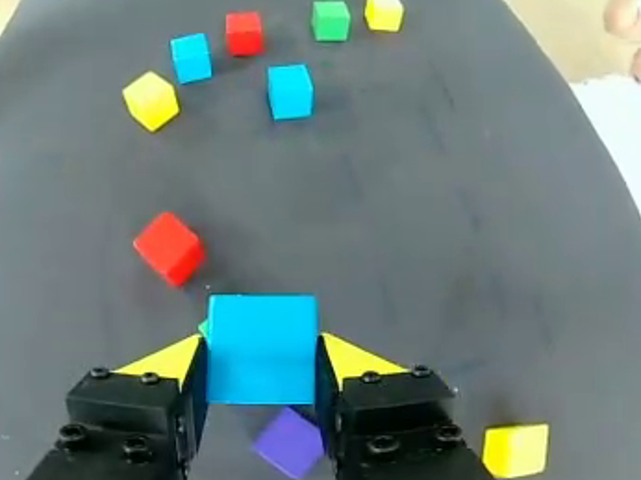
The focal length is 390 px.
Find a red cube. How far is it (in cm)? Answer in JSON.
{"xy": [167, 249], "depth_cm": 22.1}
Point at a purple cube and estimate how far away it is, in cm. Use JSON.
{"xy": [286, 443], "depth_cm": 16.7}
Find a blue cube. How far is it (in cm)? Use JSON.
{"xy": [260, 345], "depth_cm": 9.4}
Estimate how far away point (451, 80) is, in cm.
33.6
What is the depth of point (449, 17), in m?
0.390
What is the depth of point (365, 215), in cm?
26.6
